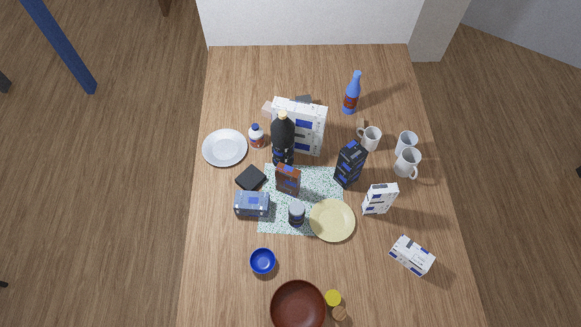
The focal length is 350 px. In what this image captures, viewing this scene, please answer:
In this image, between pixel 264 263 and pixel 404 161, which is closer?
pixel 264 263

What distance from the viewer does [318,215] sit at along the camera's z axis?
1.313m

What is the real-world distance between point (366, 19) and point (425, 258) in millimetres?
1134

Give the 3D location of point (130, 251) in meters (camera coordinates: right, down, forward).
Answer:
(-0.972, 0.534, 2.113)

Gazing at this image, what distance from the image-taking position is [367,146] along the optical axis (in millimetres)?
1436

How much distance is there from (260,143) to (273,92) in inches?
12.56

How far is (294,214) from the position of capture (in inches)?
46.90

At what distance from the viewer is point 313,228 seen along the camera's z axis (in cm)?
128.1

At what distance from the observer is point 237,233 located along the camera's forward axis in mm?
1281

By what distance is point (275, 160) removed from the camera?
1380mm

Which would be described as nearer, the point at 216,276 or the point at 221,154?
the point at 216,276

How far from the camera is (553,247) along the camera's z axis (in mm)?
2158

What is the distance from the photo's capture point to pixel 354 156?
1201mm

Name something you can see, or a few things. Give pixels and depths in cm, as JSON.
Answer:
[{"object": "mug", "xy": [371, 135], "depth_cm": 147.4}, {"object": "bottle", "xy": [256, 137], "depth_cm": 138.7}, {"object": "cylinder", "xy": [338, 313], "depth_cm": 111.7}]

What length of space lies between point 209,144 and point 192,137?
1141 millimetres

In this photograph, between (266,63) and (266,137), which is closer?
(266,137)

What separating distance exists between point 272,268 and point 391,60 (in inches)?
46.59

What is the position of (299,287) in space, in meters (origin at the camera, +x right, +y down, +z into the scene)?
(0.032, 0.416, 1.170)
